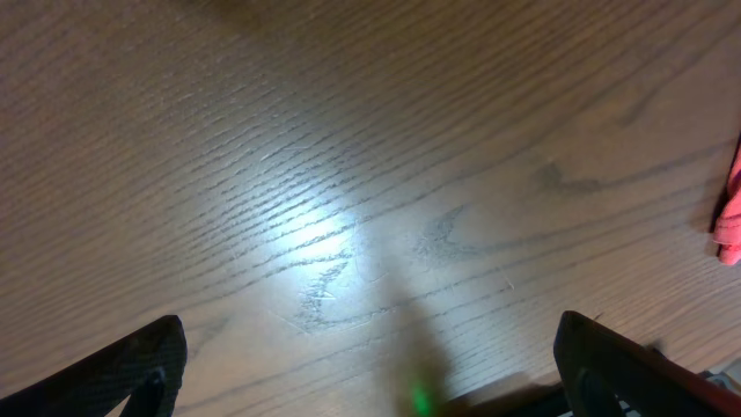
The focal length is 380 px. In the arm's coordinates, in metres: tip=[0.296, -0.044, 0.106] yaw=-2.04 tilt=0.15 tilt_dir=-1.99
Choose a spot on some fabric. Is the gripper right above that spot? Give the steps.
Fabric: at (726, 236)
Going straight down, the gripper lands at: (335, 182)
Offset right in the picture ≈ 0.256 m
Offset up in the picture ≈ -0.046 m
Picture right, in the arm's axes = (cos(yaw), sin(yaw)) = (cos(-2.04), sin(-2.04)) = (-0.452, -0.892)
Picture up, in the arm's axes = (-sin(yaw), cos(yaw)) = (0.892, -0.452)
Move = offset right × picture right + offset up × picture up = 0.256 × (-0.452, -0.892) + (-0.046) × (0.892, -0.452) = (-0.157, -0.208) m
Goal = tip + move = (0.296, -0.044) + (-0.157, -0.208) = (0.139, -0.252) m
Length of the move = √((-0.157)² + (-0.208)²) = 0.261 m
Lined up (within 0.02 m)? 0.261 ≥ 0.02, so no
